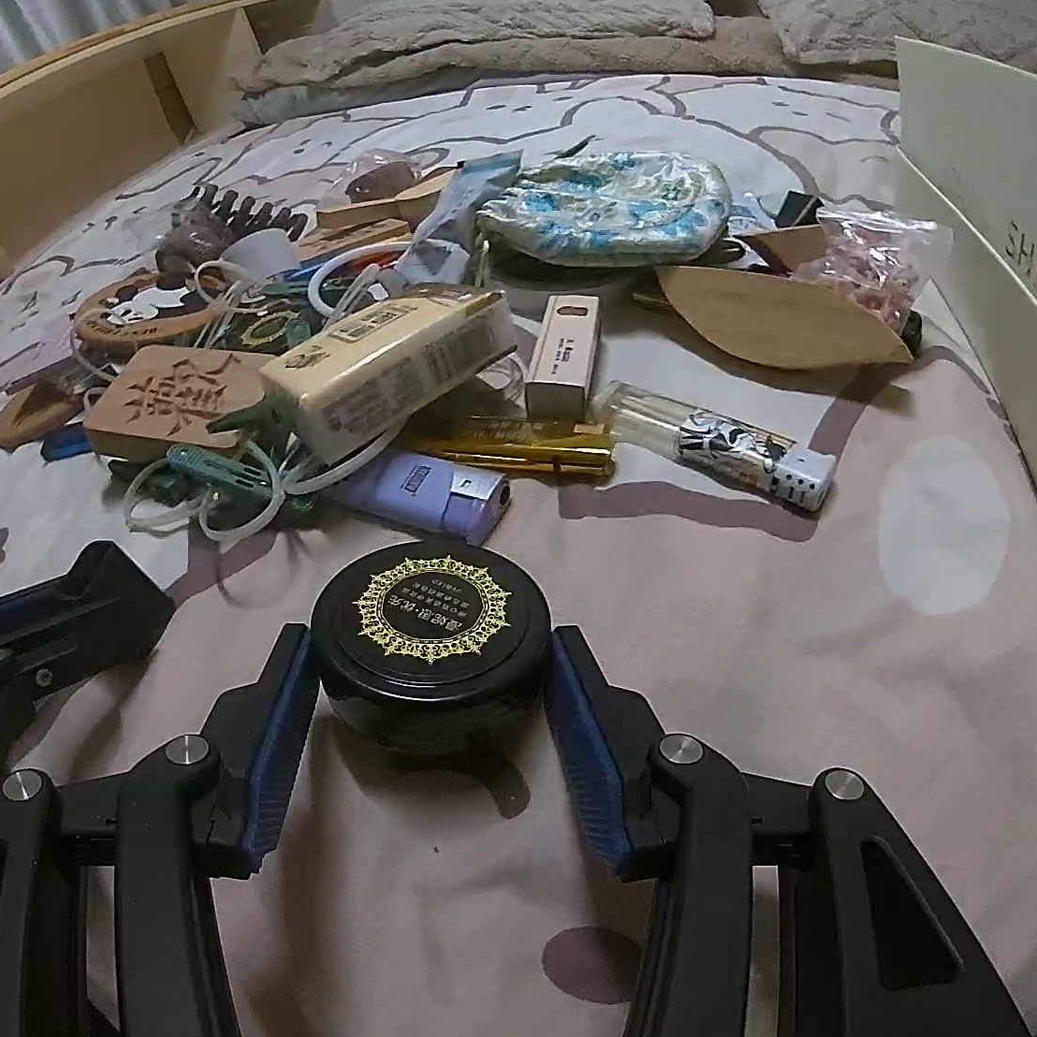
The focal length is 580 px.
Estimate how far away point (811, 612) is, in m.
0.11
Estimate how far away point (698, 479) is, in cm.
15.1
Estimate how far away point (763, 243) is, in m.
0.19
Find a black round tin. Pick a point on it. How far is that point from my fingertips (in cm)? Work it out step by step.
Where the fingertips would meet: pixel (437, 652), depth ≈ 12.9 cm
Black round tin: pixel (430, 635), depth ≈ 10.7 cm
Forward = object depth - fingertip depth = 10.7 - 12.9 = -2.2 cm
Right of the fingertips ≈ -0.2 cm
Down from the fingertips ≈ -1.0 cm
Straight-line distance = sqrt(forward^2 + right^2 + down^2) = sqrt((-2.2)^2 + (-0.2)^2 + (-1.0)^2) = 2.4 cm
